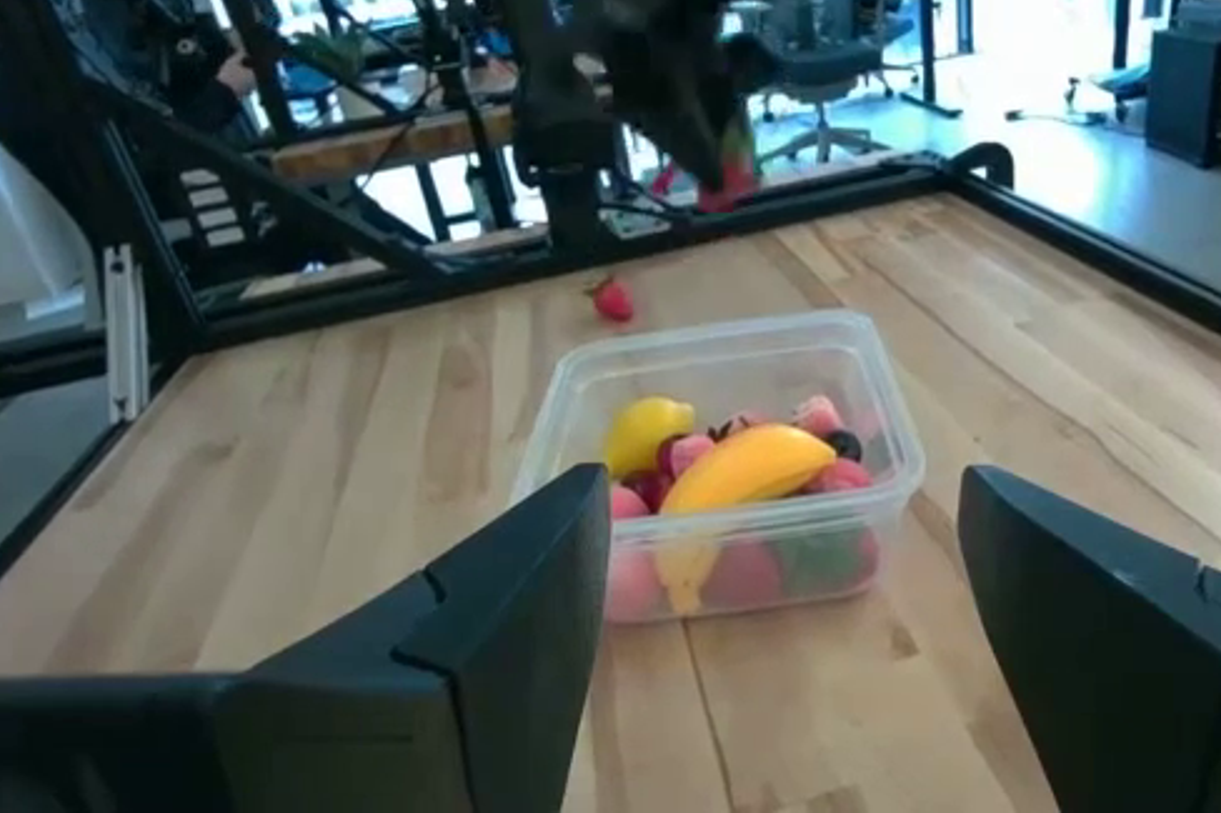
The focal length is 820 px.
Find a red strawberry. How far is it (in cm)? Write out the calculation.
Pixel: (741, 586)
Edge pixels: (711, 575), (781, 575)
Apparent size = 781 − 711 = 70 px
True size ≈ 2.8 cm
Depth = focal length × true size ÷ apparent size = 820 × 2.8 ÷ 70 = 32.8 cm
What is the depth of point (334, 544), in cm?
43.4
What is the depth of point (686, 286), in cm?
69.9
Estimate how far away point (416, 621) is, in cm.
6.4
